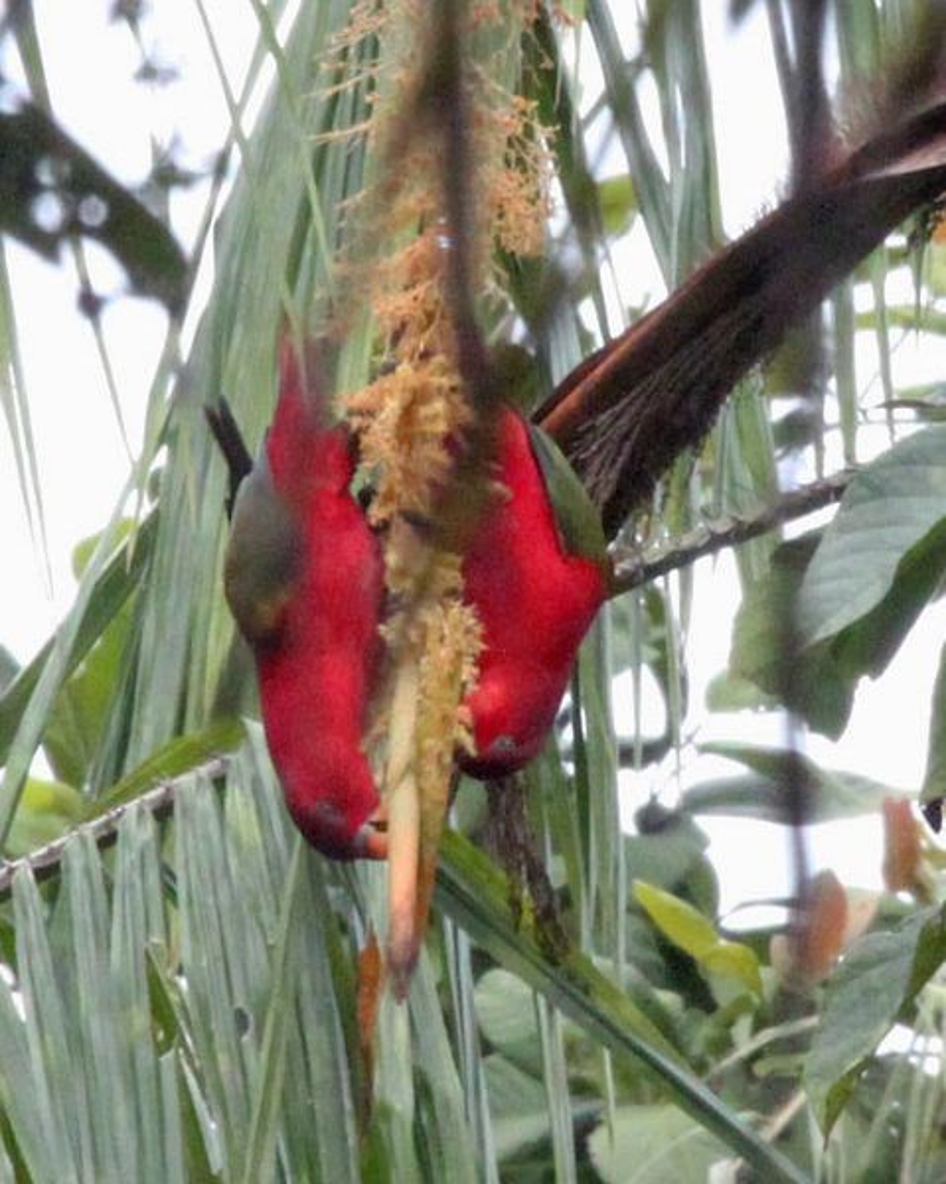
Input: The red parrot at (x=309, y=616): how wide? (Unit: meters) Leave out the unit.
Output: 0.07
Input: Estimate the distance between the camera and the red parrot at (x=309, y=616). (Unit: meters) Leave out the unit.
Output: 1.74
